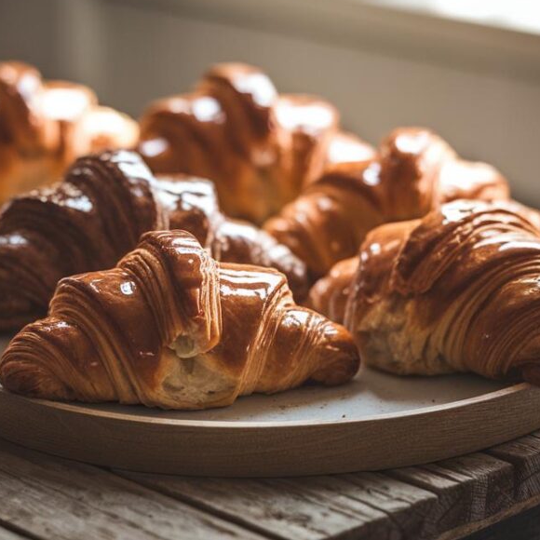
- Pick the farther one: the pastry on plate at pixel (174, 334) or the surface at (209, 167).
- the surface at (209, 167)
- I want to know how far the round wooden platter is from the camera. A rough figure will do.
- 80 cm
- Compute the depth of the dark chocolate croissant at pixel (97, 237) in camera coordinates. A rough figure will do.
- 89 cm
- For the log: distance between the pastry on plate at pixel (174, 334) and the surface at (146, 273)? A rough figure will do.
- 3 cm
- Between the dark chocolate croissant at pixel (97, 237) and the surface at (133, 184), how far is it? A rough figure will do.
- 3 cm
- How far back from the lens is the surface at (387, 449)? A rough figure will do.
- 81 cm
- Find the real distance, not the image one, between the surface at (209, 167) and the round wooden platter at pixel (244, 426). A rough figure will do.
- 27 cm
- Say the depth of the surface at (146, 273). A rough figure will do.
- 83 cm
